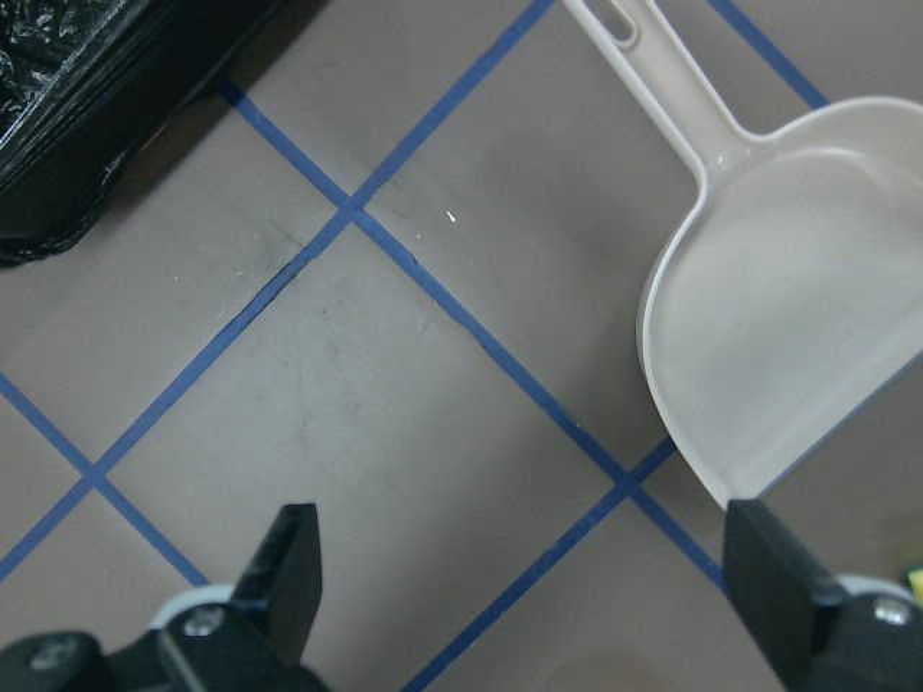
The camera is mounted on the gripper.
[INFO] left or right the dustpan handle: right
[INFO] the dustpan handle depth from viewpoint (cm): 32.1
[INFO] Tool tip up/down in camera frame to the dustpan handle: up
